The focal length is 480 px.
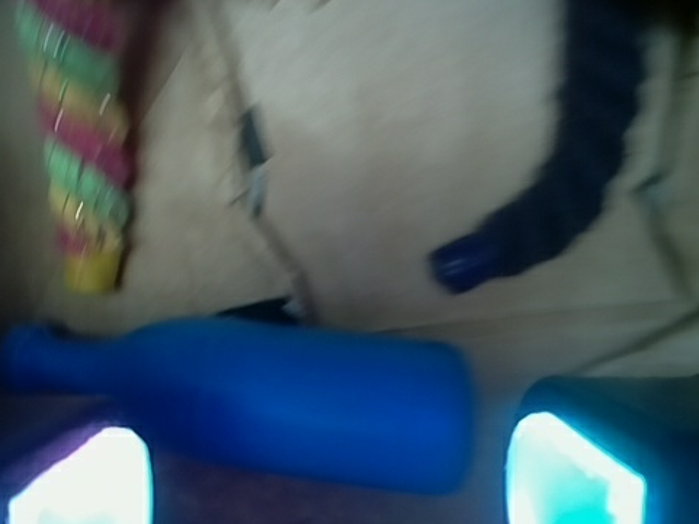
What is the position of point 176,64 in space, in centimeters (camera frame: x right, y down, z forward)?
(-4.1, -4.7, 10.9)

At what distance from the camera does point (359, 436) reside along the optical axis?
0.092m

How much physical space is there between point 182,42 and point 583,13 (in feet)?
0.300

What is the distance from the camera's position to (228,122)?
113 millimetres

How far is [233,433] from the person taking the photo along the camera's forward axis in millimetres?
91

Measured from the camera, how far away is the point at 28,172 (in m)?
0.116

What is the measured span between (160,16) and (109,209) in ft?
0.154

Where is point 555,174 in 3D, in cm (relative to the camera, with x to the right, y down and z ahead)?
(4.9, -2.0, 11.5)

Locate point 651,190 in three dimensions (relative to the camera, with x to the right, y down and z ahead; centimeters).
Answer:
(7.4, -1.7, 12.0)

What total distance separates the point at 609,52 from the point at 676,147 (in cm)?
3.0

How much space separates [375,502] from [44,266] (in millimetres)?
111

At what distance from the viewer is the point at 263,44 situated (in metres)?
0.110

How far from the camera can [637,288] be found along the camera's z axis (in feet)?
0.408

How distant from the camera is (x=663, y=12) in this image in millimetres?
105

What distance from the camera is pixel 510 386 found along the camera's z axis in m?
0.127

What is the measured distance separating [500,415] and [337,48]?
0.332 ft

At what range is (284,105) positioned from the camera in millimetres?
114

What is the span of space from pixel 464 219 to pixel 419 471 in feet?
0.196
